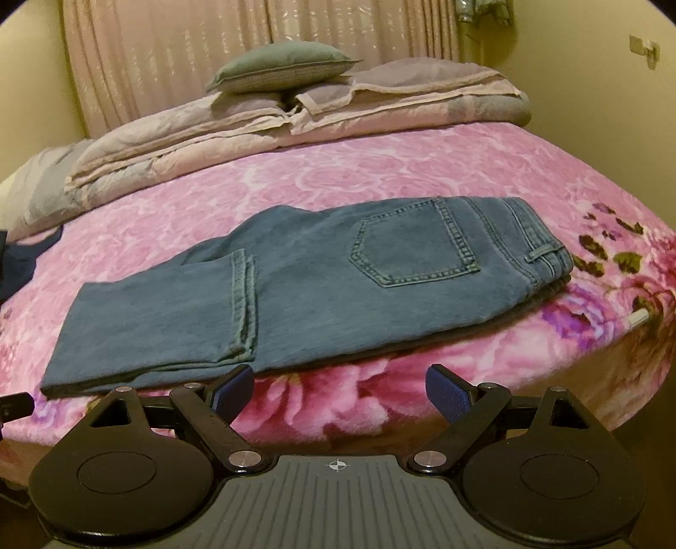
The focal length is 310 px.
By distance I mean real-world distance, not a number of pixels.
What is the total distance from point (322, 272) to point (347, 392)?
5.66 inches

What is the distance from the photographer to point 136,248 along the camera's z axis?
494 millimetres

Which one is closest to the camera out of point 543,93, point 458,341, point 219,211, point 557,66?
point 458,341

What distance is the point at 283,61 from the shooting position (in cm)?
66.2

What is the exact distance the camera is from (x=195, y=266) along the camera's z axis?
14.86 inches

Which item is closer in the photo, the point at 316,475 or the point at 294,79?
the point at 316,475

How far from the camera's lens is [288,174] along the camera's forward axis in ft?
2.045

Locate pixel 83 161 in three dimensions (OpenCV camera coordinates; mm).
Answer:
(-790, -402, 668)

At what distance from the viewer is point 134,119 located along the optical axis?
1493 mm

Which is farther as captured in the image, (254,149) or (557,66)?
(557,66)

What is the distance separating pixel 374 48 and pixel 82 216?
1.828 metres

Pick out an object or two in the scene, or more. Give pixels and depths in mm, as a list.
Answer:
- grey-green pillow (279, 70): 674 mm

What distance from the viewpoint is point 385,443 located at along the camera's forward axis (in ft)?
0.751

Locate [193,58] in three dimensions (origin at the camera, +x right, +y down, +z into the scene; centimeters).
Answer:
(-88.0, -141.3, 136.5)

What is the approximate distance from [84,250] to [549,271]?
83.0 centimetres

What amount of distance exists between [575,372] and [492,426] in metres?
0.251

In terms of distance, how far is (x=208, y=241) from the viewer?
16.22 inches

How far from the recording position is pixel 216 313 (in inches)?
12.21
